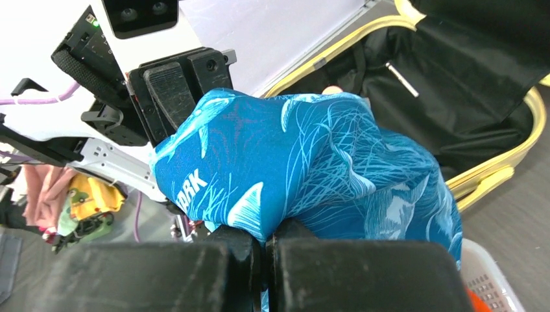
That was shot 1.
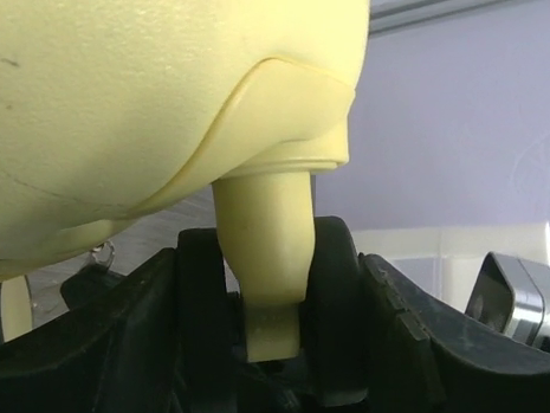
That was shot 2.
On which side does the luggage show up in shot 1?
Right
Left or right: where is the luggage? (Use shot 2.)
Left
